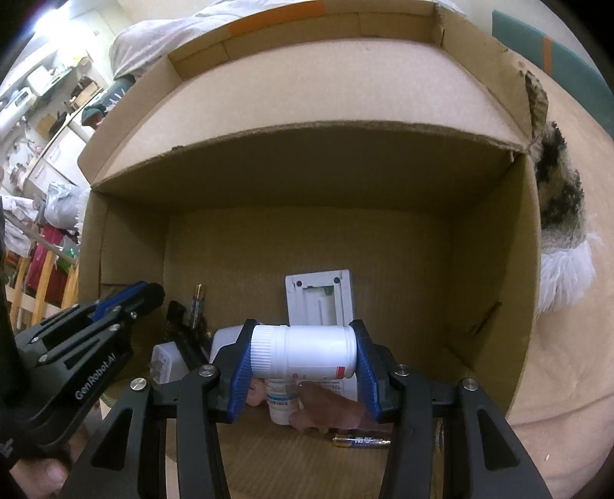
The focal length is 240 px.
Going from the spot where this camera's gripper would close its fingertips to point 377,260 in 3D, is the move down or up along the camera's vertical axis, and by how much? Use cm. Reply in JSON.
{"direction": "up", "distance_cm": 4.1}

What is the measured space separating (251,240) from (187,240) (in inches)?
2.99

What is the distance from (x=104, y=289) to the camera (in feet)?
0.497

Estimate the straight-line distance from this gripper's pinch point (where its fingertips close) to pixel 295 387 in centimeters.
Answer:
5.8

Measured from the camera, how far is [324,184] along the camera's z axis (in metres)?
0.131

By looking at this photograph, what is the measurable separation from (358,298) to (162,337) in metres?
0.213

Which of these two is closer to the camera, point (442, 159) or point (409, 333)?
point (442, 159)

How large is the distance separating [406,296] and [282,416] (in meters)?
0.129

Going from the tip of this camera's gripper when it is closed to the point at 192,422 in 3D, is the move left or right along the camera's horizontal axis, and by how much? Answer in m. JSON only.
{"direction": "left", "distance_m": 0.031}

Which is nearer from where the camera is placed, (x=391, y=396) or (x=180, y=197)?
(x=391, y=396)

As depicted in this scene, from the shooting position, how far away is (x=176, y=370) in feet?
0.564

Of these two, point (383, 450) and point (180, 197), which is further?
point (180, 197)

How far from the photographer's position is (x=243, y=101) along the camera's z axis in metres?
0.097

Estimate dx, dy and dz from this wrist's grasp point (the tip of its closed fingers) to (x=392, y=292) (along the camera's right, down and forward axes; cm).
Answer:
(6.1, -1.8, 3.1)

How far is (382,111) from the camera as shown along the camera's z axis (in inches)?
2.75

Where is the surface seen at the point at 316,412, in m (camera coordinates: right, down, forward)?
(0.007, 0.099, 0.138)

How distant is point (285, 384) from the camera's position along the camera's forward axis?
155 millimetres

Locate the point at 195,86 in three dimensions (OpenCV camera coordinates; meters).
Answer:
(-0.096, -0.156, 0.144)

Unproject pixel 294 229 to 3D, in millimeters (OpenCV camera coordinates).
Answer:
(-8, -29, 184)

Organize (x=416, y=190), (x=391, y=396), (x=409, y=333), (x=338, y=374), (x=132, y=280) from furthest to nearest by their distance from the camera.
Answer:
(x=132, y=280)
(x=409, y=333)
(x=416, y=190)
(x=338, y=374)
(x=391, y=396)

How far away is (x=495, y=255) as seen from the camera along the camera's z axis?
0.084m

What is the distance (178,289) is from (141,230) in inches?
2.82

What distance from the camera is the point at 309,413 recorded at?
0.140 m

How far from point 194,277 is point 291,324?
115 millimetres

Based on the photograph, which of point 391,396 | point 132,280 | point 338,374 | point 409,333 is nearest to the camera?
point 391,396

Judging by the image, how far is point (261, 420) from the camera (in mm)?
160

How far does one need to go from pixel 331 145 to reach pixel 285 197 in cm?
8.1
